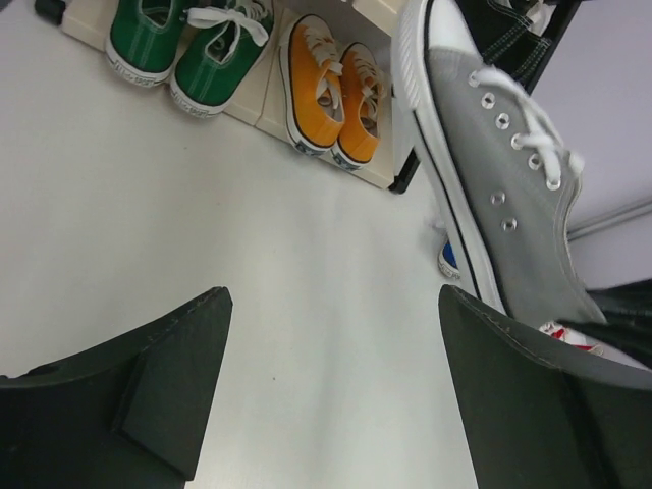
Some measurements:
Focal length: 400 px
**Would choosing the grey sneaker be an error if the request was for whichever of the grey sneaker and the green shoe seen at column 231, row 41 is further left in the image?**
yes

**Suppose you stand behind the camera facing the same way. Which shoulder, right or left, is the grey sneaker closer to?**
right

